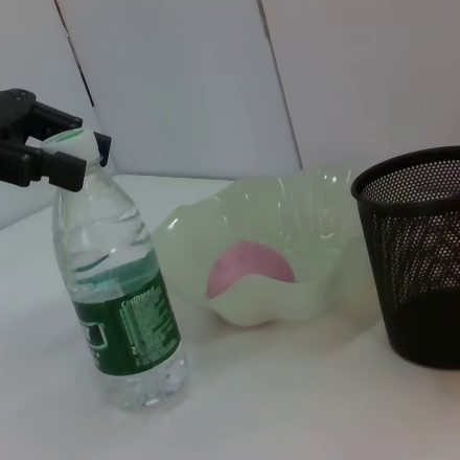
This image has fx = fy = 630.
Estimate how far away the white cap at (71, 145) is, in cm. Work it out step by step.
True span ≈ 3.2 cm
Edge pixels: (42, 145), (97, 145)
Span in pixels = 97 − 42 = 55 px
Depth = focal length × true span / span in pixels = 630 × 3.2 / 55 = 36.7 cm
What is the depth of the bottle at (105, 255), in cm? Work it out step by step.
True span ≈ 17.9 cm
Edge pixels: (69, 132), (150, 404)
Span in pixels = √((150 − 69)² + (404 − 132)²) = 284 px
Depth = focal length × true span / span in pixels = 630 × 17.9 / 284 = 39.7 cm
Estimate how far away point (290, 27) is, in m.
0.632
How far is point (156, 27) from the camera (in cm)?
79.9
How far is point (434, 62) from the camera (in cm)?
52.7
